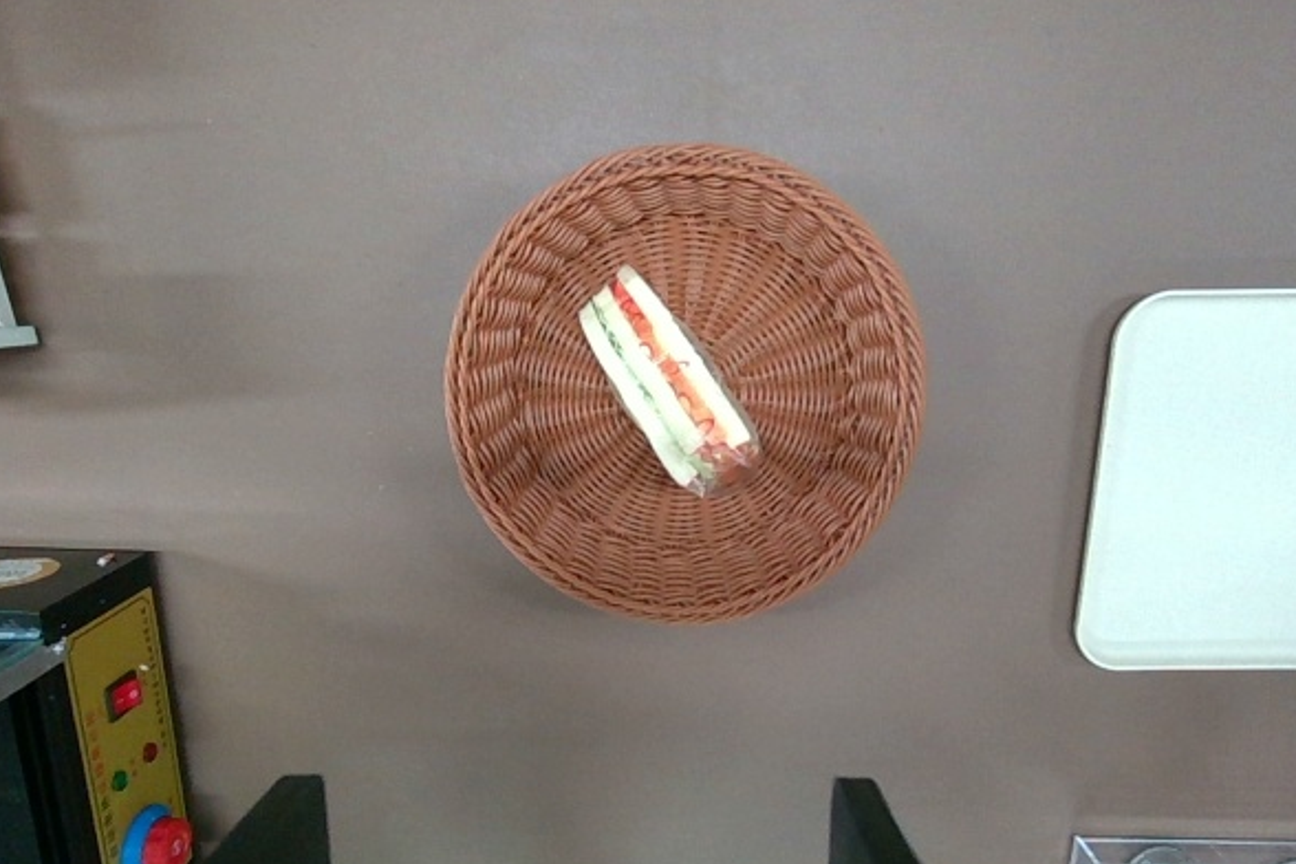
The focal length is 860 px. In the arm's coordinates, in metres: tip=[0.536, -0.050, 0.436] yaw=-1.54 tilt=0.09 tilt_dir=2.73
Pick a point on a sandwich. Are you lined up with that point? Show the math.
Sandwich: at (666, 378)
Going straight down, the gripper lands at: (651, 439)
Offset right in the picture: about 0.011 m
Offset up in the picture: about 0.048 m
Picture right, in the arm's axes = (cos(yaw), sin(yaw)) = (cos(-1.54), sin(-1.54)) = (0.031, -1.000)
Picture up, in the arm's axes = (-sin(yaw), cos(yaw)) = (1.000, 0.031)
Move = offset right * picture right + offset up * picture up = 0.011 * (0.031, -1.000) + 0.048 * (1.000, 0.031) = (0.048, -0.010) m
New position = tip + move = (0.536, -0.050) + (0.048, -0.010) = (0.584, -0.060) m
Distance to move = sqrt(0.048^2 + (-0.010)^2) = 0.049 m
Lined up (within 0.02 m)? 0.049 >= 0.02, so no
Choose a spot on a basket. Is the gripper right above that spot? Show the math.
Basket: at (821, 516)
Going straight down, the gripper lands at: (651, 439)
Offset right in the picture: about 0.112 m
Offset up in the picture: about -0.049 m
Picture right, in the arm's axes = (cos(yaw), sin(yaw)) = (cos(-1.54), sin(-1.54)) = (0.031, -1.000)
Picture up, in the arm's axes = (-sin(yaw), cos(yaw)) = (1.000, 0.031)
Move = offset right * picture right + offset up * picture up = 0.112 * (0.031, -1.000) + (-0.049) * (1.000, 0.031) = (-0.046, -0.114) m
New position = tip + move = (0.536, -0.050) + (-0.046, -0.114) = (0.490, -0.164) m
Distance to move = sqrt((-0.046)^2 + (-0.114)^2) = 0.123 m
Lined up (within 0.02 m)? 0.123 >= 0.02, so no
